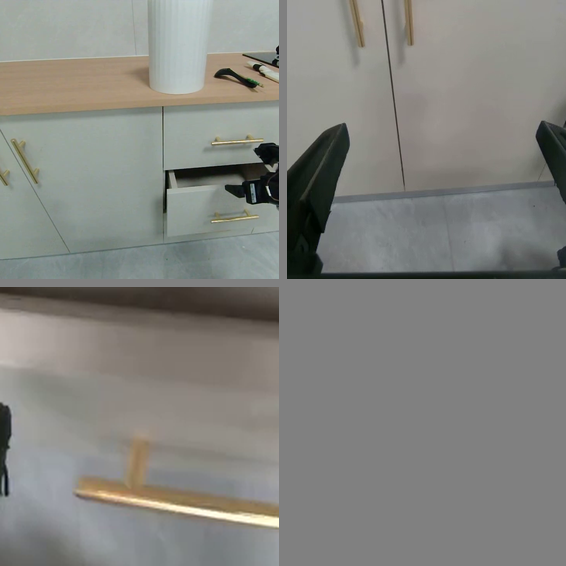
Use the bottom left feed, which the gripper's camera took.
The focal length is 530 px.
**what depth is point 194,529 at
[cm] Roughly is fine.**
68

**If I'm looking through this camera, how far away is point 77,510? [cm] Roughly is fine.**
70

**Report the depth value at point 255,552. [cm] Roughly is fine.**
67

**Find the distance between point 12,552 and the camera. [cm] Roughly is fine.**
71

